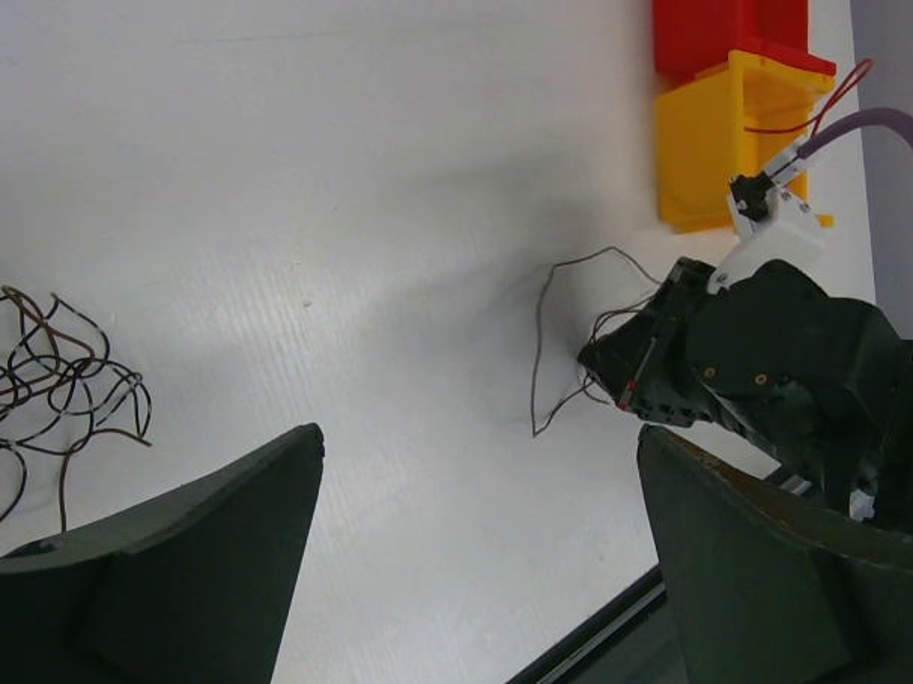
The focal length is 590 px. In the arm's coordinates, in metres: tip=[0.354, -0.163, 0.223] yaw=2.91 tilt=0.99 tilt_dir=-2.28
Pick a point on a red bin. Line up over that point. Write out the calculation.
Red bin: at (697, 30)
Going straight down, the gripper lands at: (263, 386)
Error right in the picture ≈ 0.300 m
Error up in the picture ≈ 0.254 m
Picture right, in the arm's axes = (cos(yaw), sin(yaw)) = (cos(2.91), sin(2.91)) = (-0.973, 0.230)
Picture up, in the arm's axes = (-sin(yaw), cos(yaw)) = (-0.230, -0.973)
Move = error right × picture right + error up × picture up = 0.300 × (-0.973, 0.230) + 0.254 × (-0.230, -0.973) = (-0.350, -0.178) m
New position = tip + move = (0.354, -0.163) + (-0.350, -0.178) = (0.004, -0.341) m
Length of the move = √((-0.350)² + (-0.178)²) = 0.393 m
Lined up already (within 0.02 m)? 0.393 ≥ 0.02, so no
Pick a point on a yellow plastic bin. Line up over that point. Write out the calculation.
Yellow plastic bin: at (707, 146)
Going straight down, the gripper lands at: (263, 386)
Error right in the picture ≈ 0.306 m
Error up in the picture ≈ 0.168 m
Picture right, in the arm's axes = (cos(yaw), sin(yaw)) = (cos(2.91), sin(2.91)) = (-0.973, 0.230)
Picture up, in the arm's axes = (-sin(yaw), cos(yaw)) = (-0.230, -0.973)
Move = error right × picture right + error up × picture up = 0.306 × (-0.973, 0.230) + 0.168 × (-0.230, -0.973) = (-0.336, -0.093) m
New position = tip + move = (0.354, -0.163) + (-0.336, -0.093) = (0.018, -0.256) m
Length of the move = √((-0.336)² + (-0.093)²) = 0.349 m
Lined up already (within 0.02 m)? 0.349 ≥ 0.02, so no
